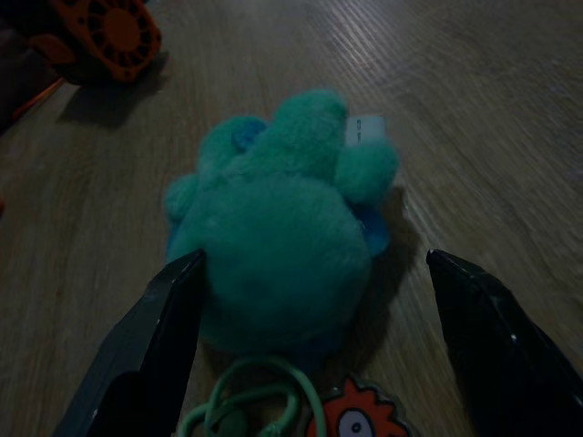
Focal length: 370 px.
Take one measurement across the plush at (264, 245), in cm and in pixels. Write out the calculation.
Actual span ≈ 9.0 cm
Edge pixels: (237, 353), (304, 94)
Apparent span = √((304 - 237)² + (353 - 94)²) = 268 px
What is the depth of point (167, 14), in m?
0.38
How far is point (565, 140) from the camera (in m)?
0.14
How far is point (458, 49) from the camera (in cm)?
19.0
